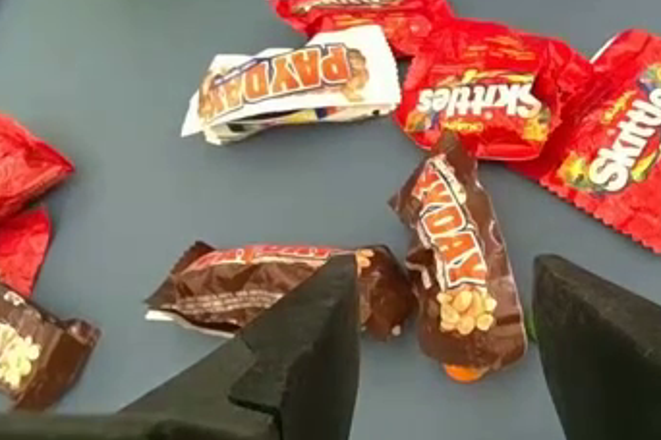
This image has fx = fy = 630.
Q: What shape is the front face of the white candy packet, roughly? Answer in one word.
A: Rectangular
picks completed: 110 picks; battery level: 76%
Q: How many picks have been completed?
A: 110 picks
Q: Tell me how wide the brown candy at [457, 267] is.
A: Around 32 mm.
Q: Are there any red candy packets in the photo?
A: Yes, there are red candy packets in the photo.
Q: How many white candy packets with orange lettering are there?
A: There is one white candy packet with orange lettering.
